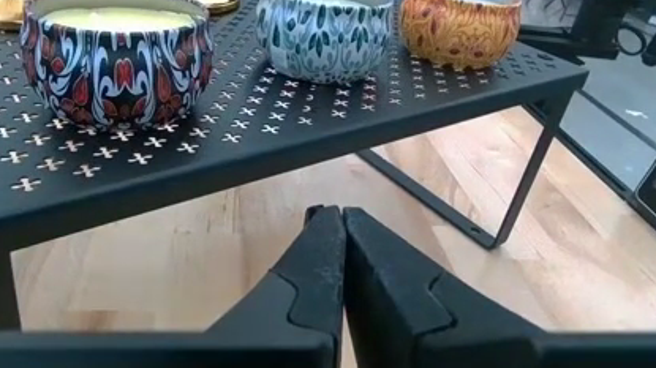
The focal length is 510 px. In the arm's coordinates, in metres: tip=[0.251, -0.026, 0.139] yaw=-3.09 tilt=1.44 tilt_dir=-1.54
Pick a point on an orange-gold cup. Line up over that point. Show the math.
Orange-gold cup: at (460, 15)
Spot straight below the gripper: below the image
Error right in the image ≈ 0.065 m
Error up in the image ≈ 0.160 m
Image right, in the arm's axes = (cos(yaw), sin(yaw)) = (cos(-3.09), sin(-3.09)) = (-0.999, -0.052)
Image up, in the arm's axes = (-sin(yaw), cos(yaw)) = (0.052, -0.999)
Move = error right * image right + error up * image up = 0.065 * (-0.999, -0.052) + 0.160 * (0.052, -0.999) = (-0.057, -0.163) m
Goal = tip + move = (0.251, -0.026) + (-0.057, -0.163) = (0.194, -0.189) m
Length of the move = sqrt((-0.057)^2 + (-0.163)^2) = 0.173 m
Already lined up (within 0.02 m)? 0.173 >= 0.02, so no
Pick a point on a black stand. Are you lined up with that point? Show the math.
Black stand: at (391, 169)
Spot straight below the gripper: below the image
Error right in the image ≈ 0.087 m
Error up in the image ≈ 0.289 m
Image right, in the arm's axes = (cos(yaw), sin(yaw)) = (cos(-3.09), sin(-3.09)) = (-0.999, -0.052)
Image up, in the arm's axes = (-sin(yaw), cos(yaw)) = (0.052, -0.999)
Move = error right * image right + error up * image up = 0.087 * (-0.999, -0.052) + 0.289 * (0.052, -0.999) = (-0.072, -0.293) m
Goal = tip + move = (0.251, -0.026) + (-0.072, -0.293) = (0.179, -0.319) m
Length of the move = sqrt((-0.072)^2 + (-0.293)^2) = 0.302 m
Lined up (within 0.02 m)? 0.302 >= 0.02, so no
